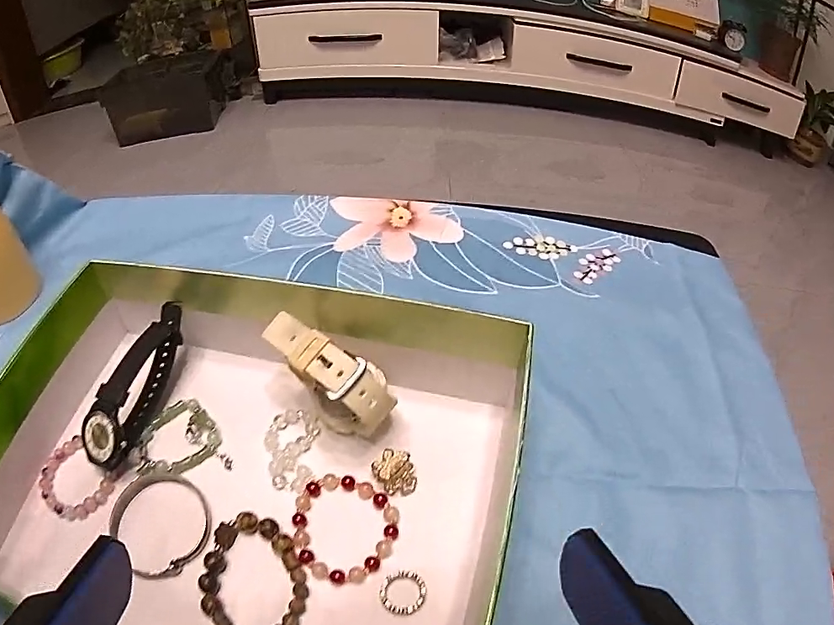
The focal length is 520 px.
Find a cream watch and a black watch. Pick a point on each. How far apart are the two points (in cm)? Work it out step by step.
Cream watch: pixel (350, 391), depth ≈ 24.6 cm
Black watch: pixel (107, 439), depth ≈ 26.8 cm
Difference in the image plane ≈ 13.9 cm
Depth difference = 26.8 − 24.6 = 2.2 cm
Straight-line distance = √(difference in the image plane² + depth difference²) = √(13.9² + 2.2²) = 14.1 cm
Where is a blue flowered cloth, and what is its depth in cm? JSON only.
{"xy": [658, 432], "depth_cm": 27.9}
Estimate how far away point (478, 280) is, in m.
0.369
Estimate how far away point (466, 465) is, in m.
0.275
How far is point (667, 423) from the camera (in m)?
0.282
